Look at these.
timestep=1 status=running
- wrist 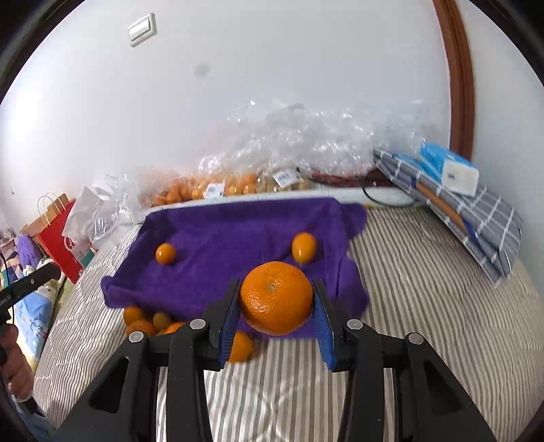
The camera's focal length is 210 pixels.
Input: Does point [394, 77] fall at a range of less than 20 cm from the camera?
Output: no
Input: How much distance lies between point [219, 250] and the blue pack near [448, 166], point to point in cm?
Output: 41.8
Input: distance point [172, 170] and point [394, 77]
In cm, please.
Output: 60.5
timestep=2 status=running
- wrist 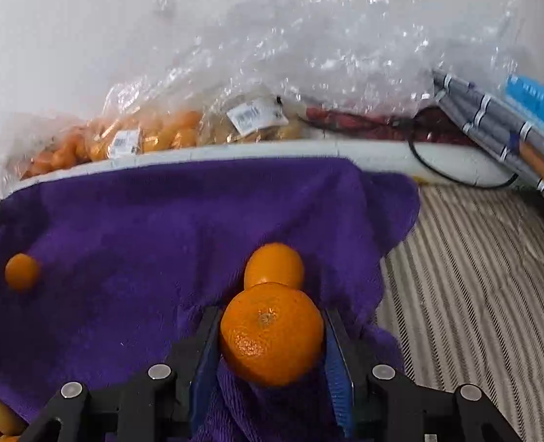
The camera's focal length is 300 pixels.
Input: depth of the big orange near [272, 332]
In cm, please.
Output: 9.6
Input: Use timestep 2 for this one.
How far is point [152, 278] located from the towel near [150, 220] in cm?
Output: 6.4
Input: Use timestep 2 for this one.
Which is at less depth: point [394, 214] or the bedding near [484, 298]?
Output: bedding near [484, 298]
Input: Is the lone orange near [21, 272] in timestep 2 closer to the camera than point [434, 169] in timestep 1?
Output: yes
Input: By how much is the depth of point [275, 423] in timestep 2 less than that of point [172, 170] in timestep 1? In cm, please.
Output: 37.4
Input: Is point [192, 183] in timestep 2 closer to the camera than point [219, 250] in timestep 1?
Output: yes
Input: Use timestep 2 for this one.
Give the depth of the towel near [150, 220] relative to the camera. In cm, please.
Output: 23.3
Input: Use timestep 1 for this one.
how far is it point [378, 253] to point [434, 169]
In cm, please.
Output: 22.8
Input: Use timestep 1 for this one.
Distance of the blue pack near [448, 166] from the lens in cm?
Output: 25.9
